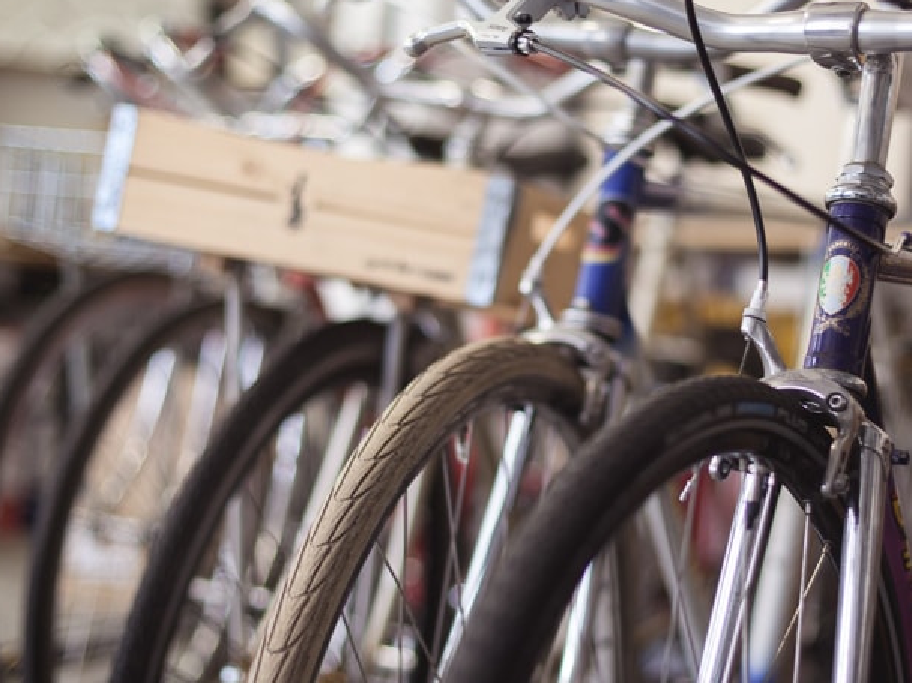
Based on the photo, the length of the yellow crate at pixel <328, 210> is estimated at 0.45 m.
In the comparison between the wire basket and the yellow crate at pixel <328, 210>, the closer to the camera is the yellow crate.
The estimated depth of the bicycle wheel at pixel <116, 524> from the camera is 1.75 m.
